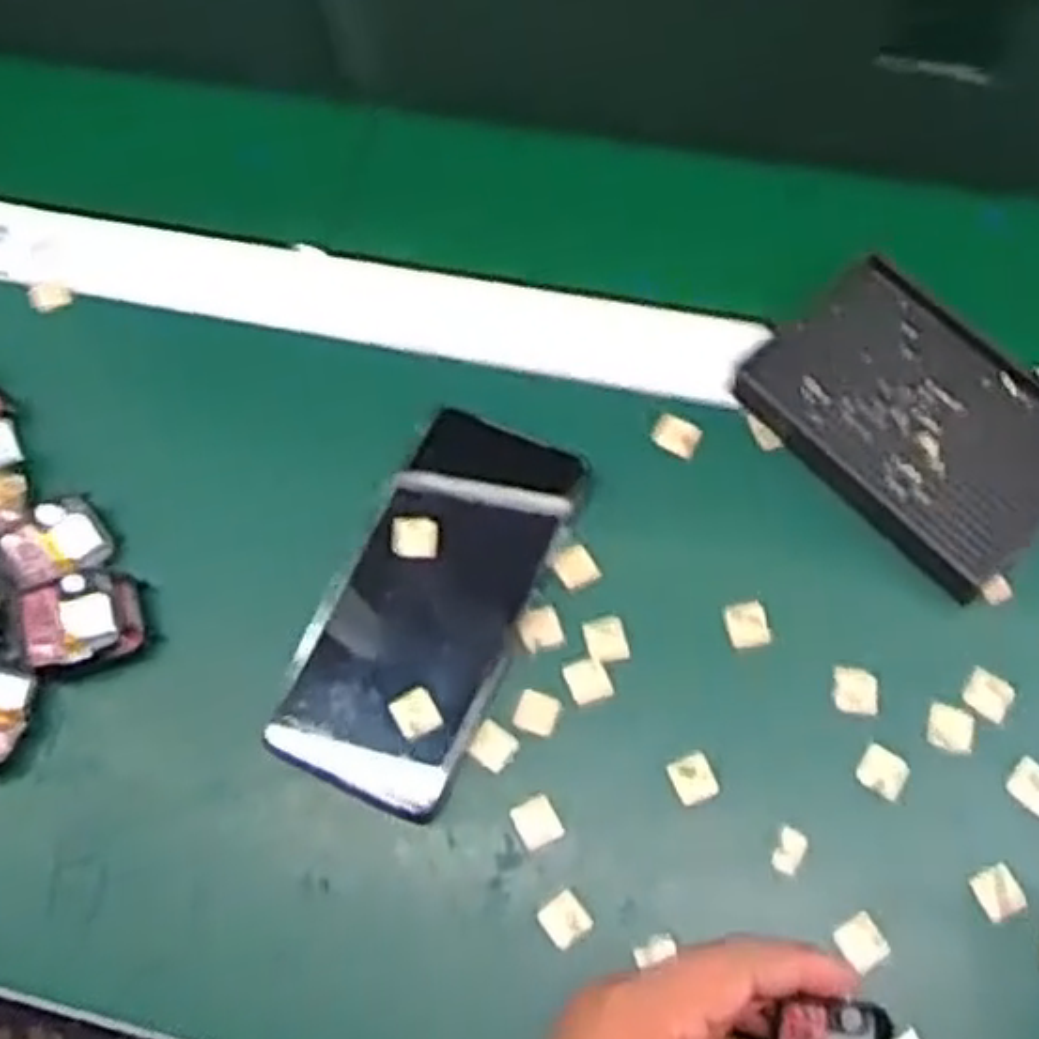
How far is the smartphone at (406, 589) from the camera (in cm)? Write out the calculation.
Edge pixels: (505, 428), (338, 787)
Actual span across the line of sight ≈ 16.4 cm
Span in the image = sqrt((505 - 338)^2 + (787 - 428)^2) = 396 px
Focal length ≈ 1260 px
Distance = focal length * actual span / span in the image = 1260 * 16.4 / 396 = 52.2 cm
